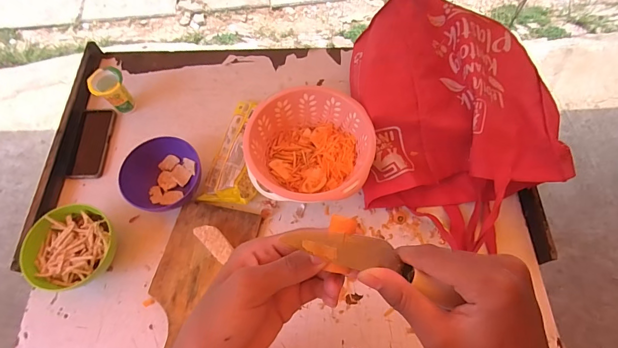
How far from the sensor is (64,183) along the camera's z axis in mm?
738

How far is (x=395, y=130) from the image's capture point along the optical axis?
0.679 m

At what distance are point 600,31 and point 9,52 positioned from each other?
339.4 centimetres

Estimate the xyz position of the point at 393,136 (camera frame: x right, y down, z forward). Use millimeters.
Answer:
(167, -74, 684)

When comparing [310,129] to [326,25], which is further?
[326,25]

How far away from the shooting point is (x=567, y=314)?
126.8 cm

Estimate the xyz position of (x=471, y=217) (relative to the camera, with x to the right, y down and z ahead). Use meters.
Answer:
(0.315, 0.084, 0.670)

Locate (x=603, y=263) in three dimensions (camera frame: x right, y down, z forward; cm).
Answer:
(120.9, 36.8, 141.7)

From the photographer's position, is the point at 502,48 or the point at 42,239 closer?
the point at 42,239

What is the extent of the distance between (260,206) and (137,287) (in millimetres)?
272

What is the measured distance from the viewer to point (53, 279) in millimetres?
606

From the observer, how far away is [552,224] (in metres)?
1.447

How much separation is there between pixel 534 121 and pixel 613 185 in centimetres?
126.7

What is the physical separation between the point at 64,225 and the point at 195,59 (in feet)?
1.570

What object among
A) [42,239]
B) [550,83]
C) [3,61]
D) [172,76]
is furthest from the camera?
[3,61]

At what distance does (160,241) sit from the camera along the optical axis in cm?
67.5

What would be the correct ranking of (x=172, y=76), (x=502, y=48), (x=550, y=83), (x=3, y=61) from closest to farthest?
(x=502, y=48), (x=172, y=76), (x=550, y=83), (x=3, y=61)

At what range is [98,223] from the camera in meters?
0.635

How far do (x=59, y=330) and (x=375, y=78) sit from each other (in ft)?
2.456

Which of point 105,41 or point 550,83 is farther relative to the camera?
point 105,41

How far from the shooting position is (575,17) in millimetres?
2025

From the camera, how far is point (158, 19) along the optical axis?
225.6cm

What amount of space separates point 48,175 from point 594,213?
187.4 cm
